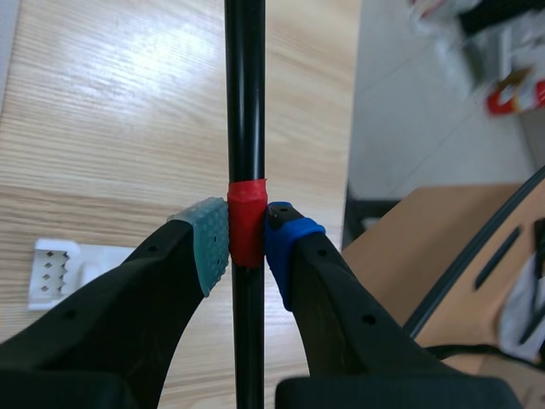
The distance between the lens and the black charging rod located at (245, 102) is 10.6 centimeters.
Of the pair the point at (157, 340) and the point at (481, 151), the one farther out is the point at (481, 151).
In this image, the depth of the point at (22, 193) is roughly 23.3 centimeters.
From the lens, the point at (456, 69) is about 189.5 centimeters away.
